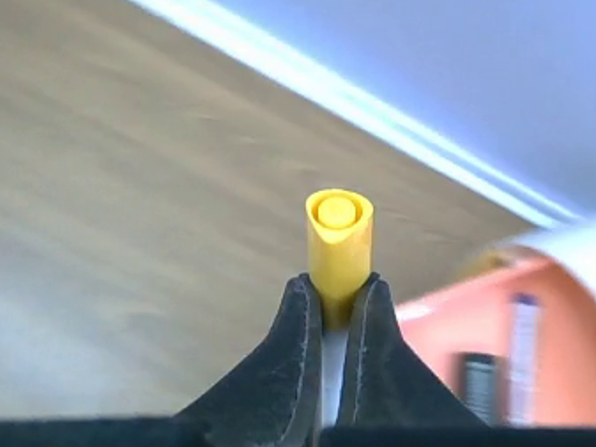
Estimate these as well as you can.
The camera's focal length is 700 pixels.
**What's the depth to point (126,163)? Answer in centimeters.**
Estimated at 57.2 cm.

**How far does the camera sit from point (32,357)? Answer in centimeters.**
It's roughly 51.7 cm from the lens.

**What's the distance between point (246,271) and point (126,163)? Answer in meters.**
Best guess: 0.131 m.

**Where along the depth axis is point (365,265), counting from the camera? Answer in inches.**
Estimated at 5.1 in.

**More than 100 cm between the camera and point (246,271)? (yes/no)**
no

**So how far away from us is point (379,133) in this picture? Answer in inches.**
The camera is 23.9 in from point (379,133).

